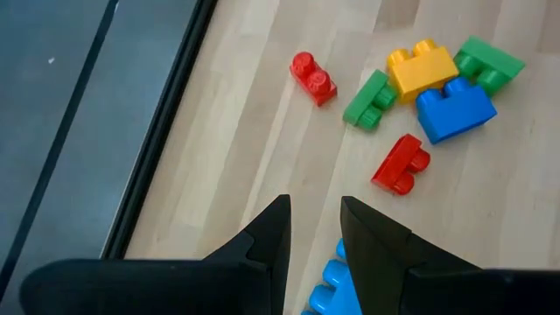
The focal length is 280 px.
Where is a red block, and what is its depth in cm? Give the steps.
Pixel: (407, 160)
Edges: (388, 189), (420, 141)
Apparent size = √((420 - 388)² + (189 - 141)²) = 58 px
Real size ≈ 6.3 cm
Distance from the camera = focal length × real size / apparent size = 280 × 6.3 / 58 = 30.4 cm
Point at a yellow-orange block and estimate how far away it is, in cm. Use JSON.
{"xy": [421, 73], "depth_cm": 32.1}
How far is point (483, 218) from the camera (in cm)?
30.8
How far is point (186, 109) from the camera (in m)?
0.410
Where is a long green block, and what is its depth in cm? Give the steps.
Pixel: (372, 101)
Edges: (355, 124), (387, 82)
Apparent size = √((387 - 355)² + (124 - 82)²) = 53 px
Real size ≈ 6.1 cm
Distance from the camera = focal length × real size / apparent size = 280 × 6.1 / 53 = 32.2 cm
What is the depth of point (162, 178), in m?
0.397
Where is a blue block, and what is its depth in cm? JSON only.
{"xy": [458, 110], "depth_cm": 30.5}
